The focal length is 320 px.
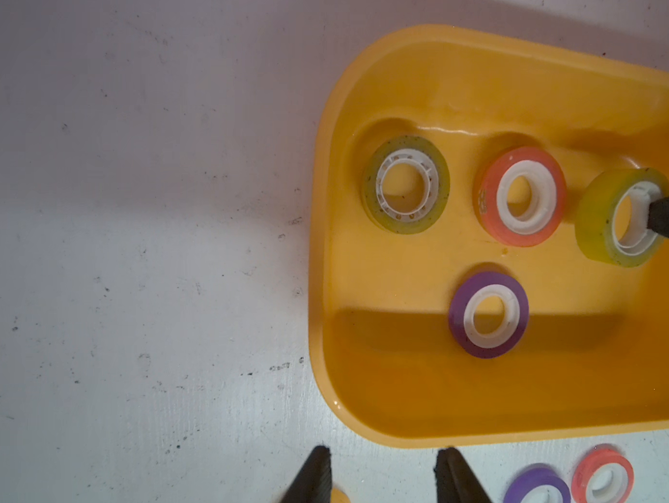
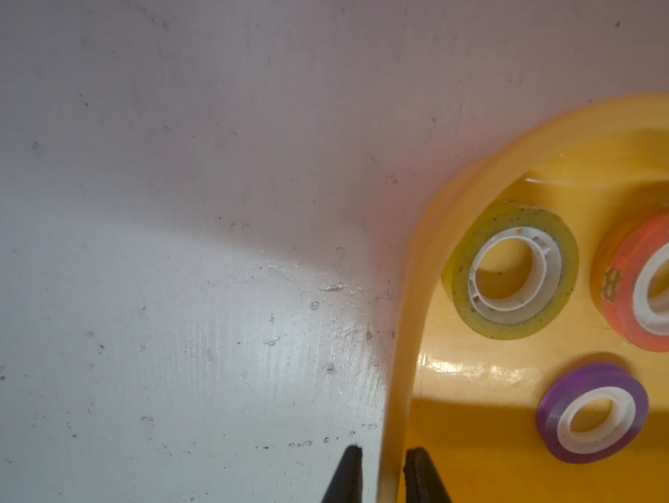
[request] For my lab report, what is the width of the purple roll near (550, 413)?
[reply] approx. 54 millimeters
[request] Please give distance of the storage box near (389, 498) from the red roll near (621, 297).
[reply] approx. 117 millimeters
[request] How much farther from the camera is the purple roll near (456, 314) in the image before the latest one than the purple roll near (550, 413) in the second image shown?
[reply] 47 millimeters
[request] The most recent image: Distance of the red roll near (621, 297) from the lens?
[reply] approx. 132 millimeters
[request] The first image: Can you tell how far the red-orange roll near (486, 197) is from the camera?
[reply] approx. 193 millimeters
